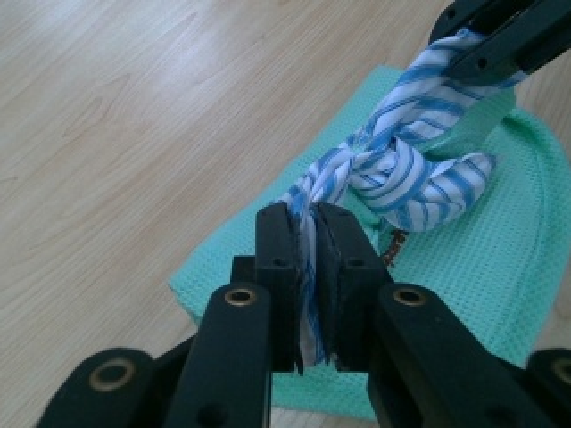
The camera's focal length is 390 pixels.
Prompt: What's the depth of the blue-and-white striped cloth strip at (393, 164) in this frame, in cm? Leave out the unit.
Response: 10.7

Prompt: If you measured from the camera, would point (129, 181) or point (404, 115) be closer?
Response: point (404, 115)

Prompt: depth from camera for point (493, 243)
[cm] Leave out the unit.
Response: 17.6

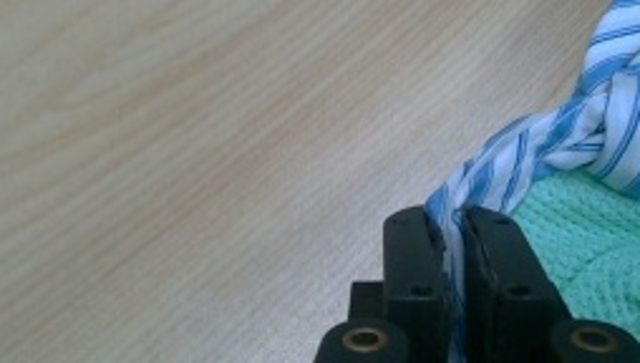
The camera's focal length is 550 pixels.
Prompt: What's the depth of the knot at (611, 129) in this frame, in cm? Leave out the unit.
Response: 9.0

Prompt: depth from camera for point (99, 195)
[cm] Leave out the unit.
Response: 14.5

